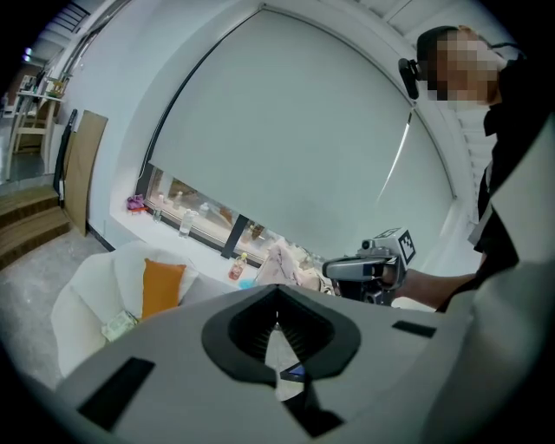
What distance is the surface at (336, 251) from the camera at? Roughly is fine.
97 centimeters.

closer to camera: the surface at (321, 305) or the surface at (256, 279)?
The surface at (321, 305).

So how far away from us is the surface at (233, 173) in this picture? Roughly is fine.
79 centimeters.

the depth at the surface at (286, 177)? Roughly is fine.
81 centimeters.

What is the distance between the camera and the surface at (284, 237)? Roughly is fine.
91 centimeters.

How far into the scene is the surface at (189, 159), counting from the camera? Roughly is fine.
76 centimeters.

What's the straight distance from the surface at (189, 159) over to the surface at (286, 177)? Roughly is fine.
69 centimeters.

